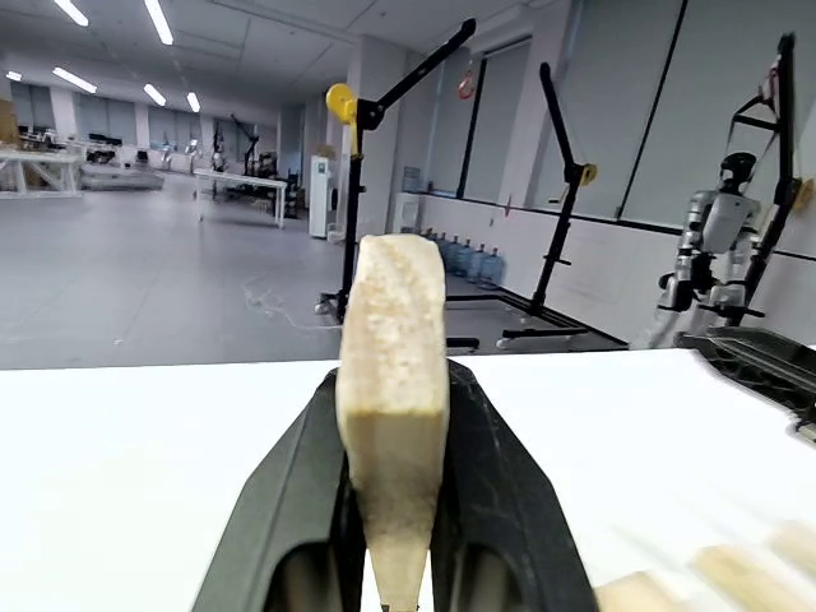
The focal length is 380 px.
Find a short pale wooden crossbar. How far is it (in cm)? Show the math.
Position in the image: (392, 383)
Edge pixels: (338, 423), (448, 423)
Size in pixels = 448 - 338 = 110 px
True size: about 1.6 cm
Depth = focal length * true size / size in pixels = 380 * 1.6 / 110 = 5.5 cm
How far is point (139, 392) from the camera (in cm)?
40.1
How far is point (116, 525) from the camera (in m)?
0.260
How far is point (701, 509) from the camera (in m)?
0.368
